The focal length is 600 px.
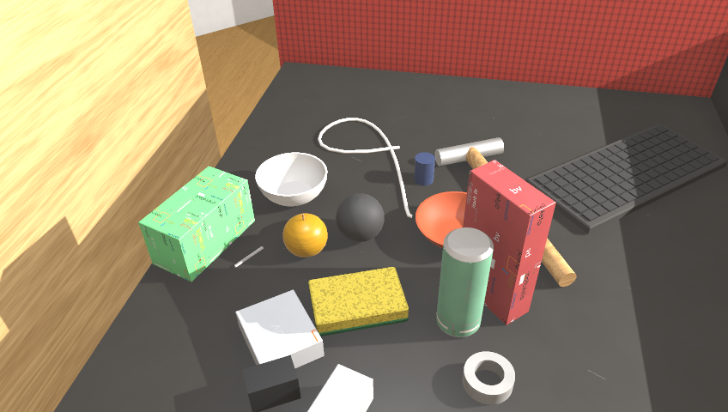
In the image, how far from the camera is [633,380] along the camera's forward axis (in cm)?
65.9

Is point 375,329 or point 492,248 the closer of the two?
point 492,248

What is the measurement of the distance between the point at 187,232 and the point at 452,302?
335mm

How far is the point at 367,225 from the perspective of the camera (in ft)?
2.599

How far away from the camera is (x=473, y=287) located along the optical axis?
64.7 centimetres

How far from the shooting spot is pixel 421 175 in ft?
3.004

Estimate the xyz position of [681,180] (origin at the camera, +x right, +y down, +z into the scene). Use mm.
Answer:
(479, -38, 904)

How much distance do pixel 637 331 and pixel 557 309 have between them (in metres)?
0.093

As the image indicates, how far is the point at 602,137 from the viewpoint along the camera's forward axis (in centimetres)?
101.9

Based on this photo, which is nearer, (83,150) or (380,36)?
(83,150)

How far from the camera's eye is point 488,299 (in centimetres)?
73.2

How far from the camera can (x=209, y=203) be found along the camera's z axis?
0.782m

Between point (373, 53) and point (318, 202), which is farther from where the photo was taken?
point (373, 53)

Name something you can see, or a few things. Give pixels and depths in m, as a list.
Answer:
- bowl (292, 178): 0.934 m
- keyboard (625, 176): 0.909 m
- cylinder (424, 168): 0.906 m
- can (464, 281): 0.640 m

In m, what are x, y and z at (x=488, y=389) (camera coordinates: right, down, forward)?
(0.131, 0.194, 0.632)

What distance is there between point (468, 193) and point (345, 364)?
9.44 inches

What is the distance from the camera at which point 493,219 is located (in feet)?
2.168

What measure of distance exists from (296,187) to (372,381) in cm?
38.4
